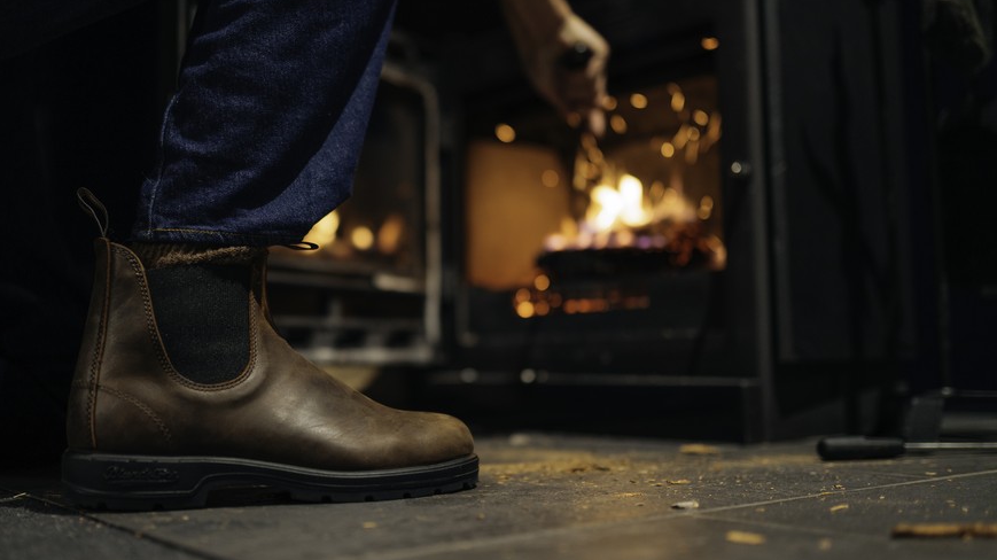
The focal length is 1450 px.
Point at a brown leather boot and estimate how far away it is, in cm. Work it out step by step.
Pixel: (227, 399)
Endpoints: (83, 348), (475, 482)
Size in the image = sqrt((475 - 83)^2 + (482 - 348)^2) = 414 px
Physical size ≈ 31.1 cm
Depth = focal length * physical size / size in the image = 1450 * 31.1 / 414 = 108.9 cm
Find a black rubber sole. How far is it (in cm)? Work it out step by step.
Pixel: (240, 477)
Endpoints: (64, 481), (477, 481)
Size in the image = 477 - 64 = 413 px
Physical size ≈ 30.7 cm
Depth = focal length * physical size / size in the image = 1450 * 30.7 / 413 = 107.8 cm
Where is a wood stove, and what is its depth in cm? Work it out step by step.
Pixel: (639, 209)
Endpoints: (277, 292), (901, 154)
Size in the image = sqrt((901 - 277)^2 + (292 - 154)^2) = 639 px
Physical size ≈ 80.1 cm
Depth = focal length * physical size / size in the image = 1450 * 80.1 / 639 = 181.8 cm
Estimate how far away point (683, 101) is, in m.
1.839
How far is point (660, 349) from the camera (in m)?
1.746
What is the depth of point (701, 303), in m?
1.710
